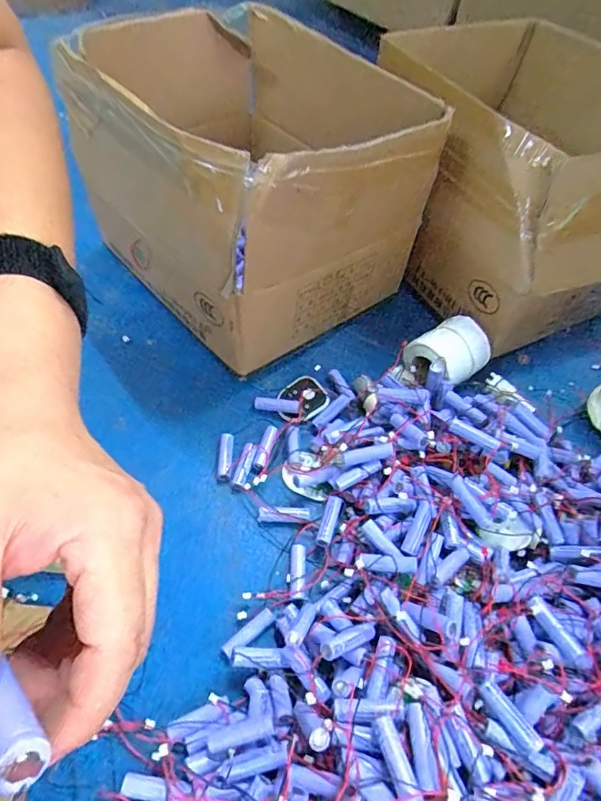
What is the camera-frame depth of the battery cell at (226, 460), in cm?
53.5
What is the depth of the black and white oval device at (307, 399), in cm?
58.3
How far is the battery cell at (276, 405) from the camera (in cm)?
57.3
